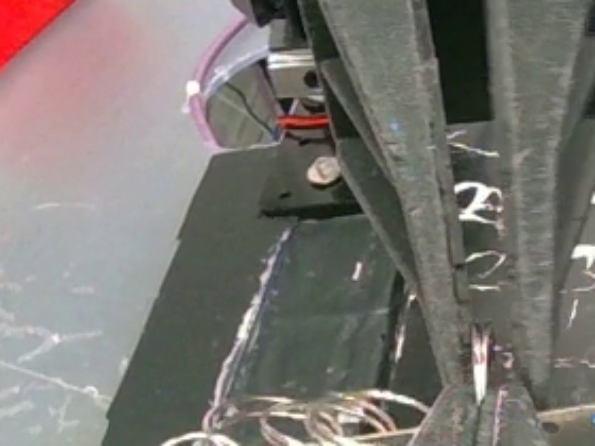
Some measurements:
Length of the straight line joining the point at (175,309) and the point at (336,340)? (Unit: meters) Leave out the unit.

0.089

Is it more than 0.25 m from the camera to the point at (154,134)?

Yes.

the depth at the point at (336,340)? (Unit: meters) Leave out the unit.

0.401

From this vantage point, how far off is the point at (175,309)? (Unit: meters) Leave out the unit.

0.453

